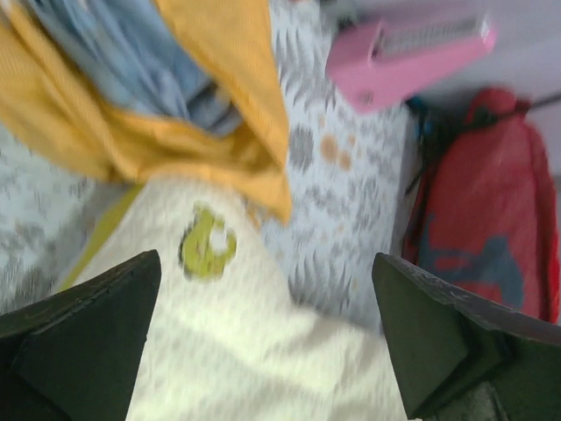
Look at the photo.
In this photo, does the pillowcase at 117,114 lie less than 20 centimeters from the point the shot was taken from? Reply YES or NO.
NO

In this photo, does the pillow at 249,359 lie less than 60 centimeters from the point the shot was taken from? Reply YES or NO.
YES

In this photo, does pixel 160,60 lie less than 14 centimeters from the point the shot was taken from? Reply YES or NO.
NO

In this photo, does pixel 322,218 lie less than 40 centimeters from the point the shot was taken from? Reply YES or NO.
NO

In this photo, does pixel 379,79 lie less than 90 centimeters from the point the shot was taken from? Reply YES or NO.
YES

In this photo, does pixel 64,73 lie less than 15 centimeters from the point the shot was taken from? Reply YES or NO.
NO

